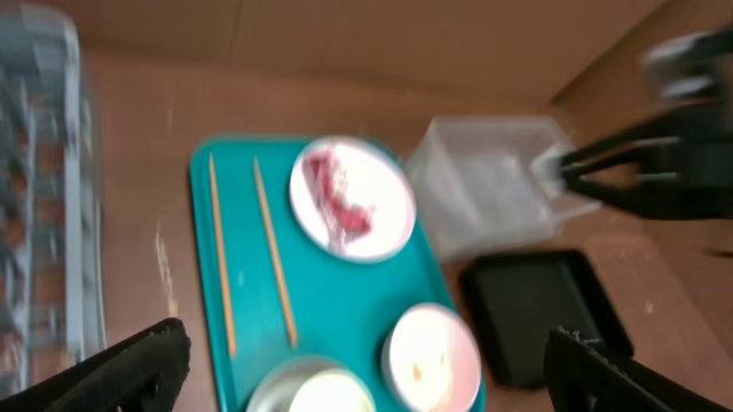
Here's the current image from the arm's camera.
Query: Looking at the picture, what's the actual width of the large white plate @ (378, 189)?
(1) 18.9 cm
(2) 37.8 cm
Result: (1)
